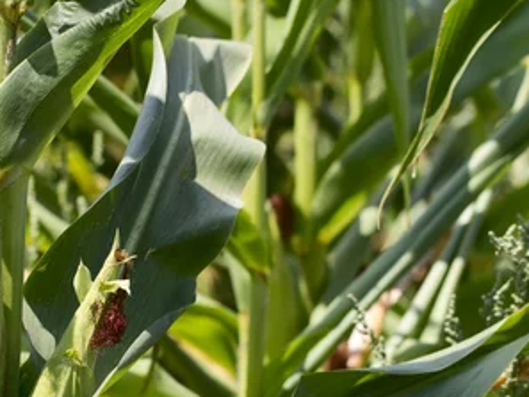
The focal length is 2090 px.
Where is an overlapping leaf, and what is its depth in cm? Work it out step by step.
Location: (157, 203)
Endpoints: (47, 356), (239, 47)
Span in the image = sqrt((239 - 47)^2 + (356 - 47)^2) = 364 px
Actual span ≈ 21.8 cm
Distance from the camera = focal length * actual span / span in the image = 2090 * 21.8 / 364 = 125.2 cm
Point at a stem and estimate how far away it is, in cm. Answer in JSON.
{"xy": [9, 214], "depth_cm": 119.4}
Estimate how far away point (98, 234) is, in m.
1.247
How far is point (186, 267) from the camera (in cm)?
124.3
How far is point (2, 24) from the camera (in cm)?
119.0
